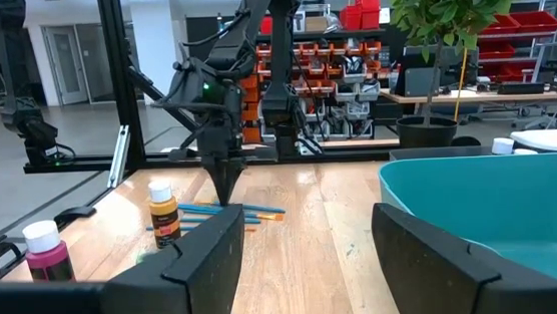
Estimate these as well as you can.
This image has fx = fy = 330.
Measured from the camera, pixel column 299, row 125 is 0.76 m away.
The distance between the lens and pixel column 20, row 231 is 2.19 m.
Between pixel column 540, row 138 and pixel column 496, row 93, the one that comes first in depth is pixel column 540, row 138.
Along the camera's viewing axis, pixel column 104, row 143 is 3.06 m out.
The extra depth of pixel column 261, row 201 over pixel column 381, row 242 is 0.47 m.
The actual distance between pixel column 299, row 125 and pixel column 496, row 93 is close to 2.12 m.
